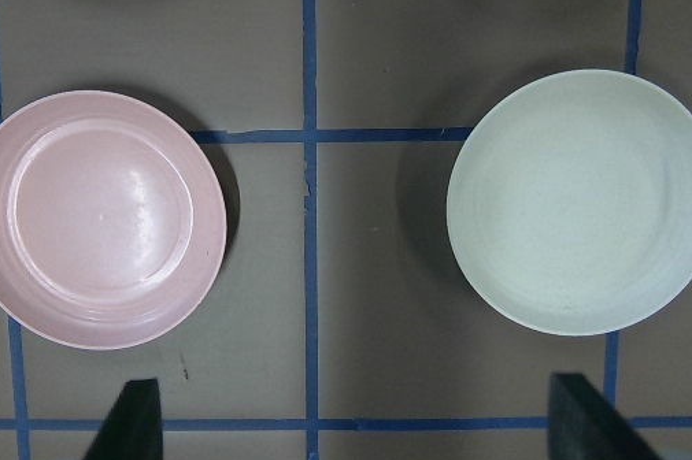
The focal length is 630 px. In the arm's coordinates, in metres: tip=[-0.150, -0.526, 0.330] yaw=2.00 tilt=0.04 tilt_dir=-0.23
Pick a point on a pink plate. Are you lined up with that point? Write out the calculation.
Pink plate: at (95, 221)
Spot straight below the gripper: (328, 176)
Error right in the picture ≈ -0.184 m
Error up in the picture ≈ -0.034 m
Picture right, in the arm's axes = (cos(yaw), sin(yaw)) = (cos(2.00), sin(2.00)) = (-0.416, 0.909)
Picture up, in the arm's axes = (-sin(yaw), cos(yaw)) = (-0.909, -0.416)
Move = error right · picture right + error up · picture up = -0.184 · (-0.416, 0.909) + (-0.034) · (-0.909, -0.416) = (0.107, -0.153) m
New position = tip + move = (-0.150, -0.526) + (0.107, -0.153) = (-0.043, -0.679) m
Length of the move = √(0.107² + (-0.153)²) = 0.187 m
Lined up (within 0.02 m)? 0.187 ≥ 0.02, so no
